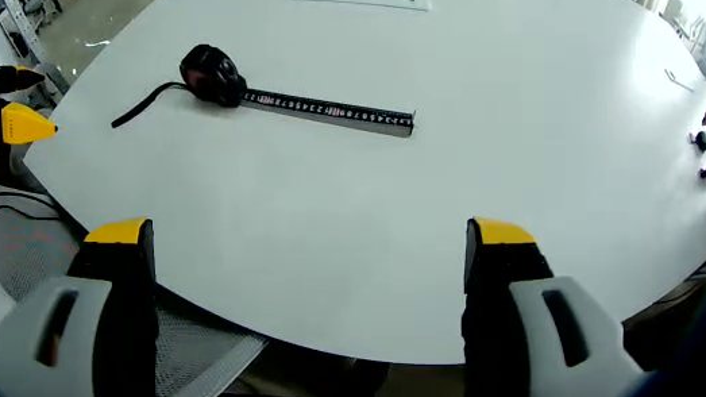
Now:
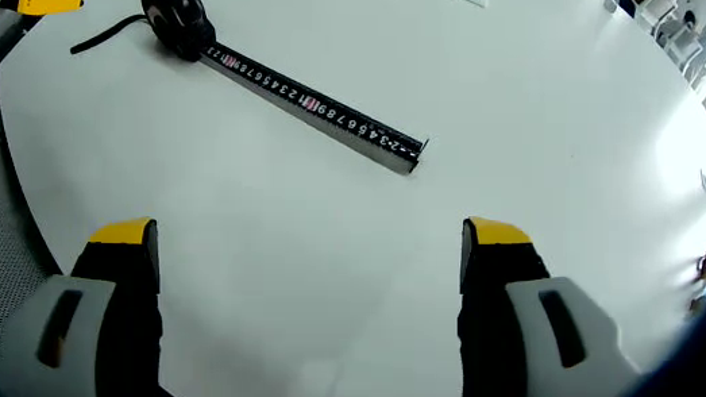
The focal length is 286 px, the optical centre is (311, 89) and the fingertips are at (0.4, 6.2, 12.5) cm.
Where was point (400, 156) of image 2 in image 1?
[401, 126]
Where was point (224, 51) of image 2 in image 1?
[258, 94]
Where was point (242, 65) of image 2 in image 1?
[276, 100]
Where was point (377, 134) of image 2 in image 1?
[382, 117]
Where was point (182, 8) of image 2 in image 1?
[224, 70]
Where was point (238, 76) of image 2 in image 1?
[274, 108]
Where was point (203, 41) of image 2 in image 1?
[239, 90]
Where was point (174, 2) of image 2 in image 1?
[217, 66]
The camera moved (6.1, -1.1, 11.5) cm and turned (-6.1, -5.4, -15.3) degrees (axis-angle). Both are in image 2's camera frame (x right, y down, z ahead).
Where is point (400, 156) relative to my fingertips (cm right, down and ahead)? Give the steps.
In image 1: (401, 126)
Lens distortion: small
Without the rotation = (401, 126) rotated by (6.1, 5.4, 15.3) degrees = (421, 123)
Disparity in y = 123 - 156 = -33 px
Pixels from centre = 123 - 89 = 34 px
Depth = (focal length · move down - pixels from centre · move ahead) / disparity = (286 · (-1.1) - 34 · 11.5) / (-33) = (-314.6 - 391) / (-33) = -705.6 / (-33) = 21.4 cm
Right of the camera ≈ 7.1 cm
Down from the camera ≈ 5.3 cm
From the fingertips = (right, down, depth) - fingertips = (7.1, 5.3, 21.4) - (0.4, 6.2, 12.5) = (6.7, -0.9, 8.9) cm
Between the fingers? no
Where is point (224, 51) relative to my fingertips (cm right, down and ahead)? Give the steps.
In image 1: (258, 94)
Lens distortion: small
Without the rotation = (258, 94) rotated by (6.1, 5.4, 15.3) degrees = (290, 53)
Disparity in x = 290 - 224 = 66 px
Pixels from centre = 290 - 311 = -21 px
Depth = (focal length · move right - pixels from centre · move ahead) / disparity = (286 · 6.1 - (-21) · 11.5) / 66 = (1744.6 - (-241.5)) / 66 = 1986.1 / 66 = 30.1 cm
Right of the camera ≈ -9.5 cm
Down from the camera ≈ -4.1 cm
From the fingertips = (right, down, depth) - fingertips = (-9.5, -4.1, 30.1) - (0.4, 6.2, 12.5) = (-9.9, -10.3, 17.6) cm
Between the fingers? no
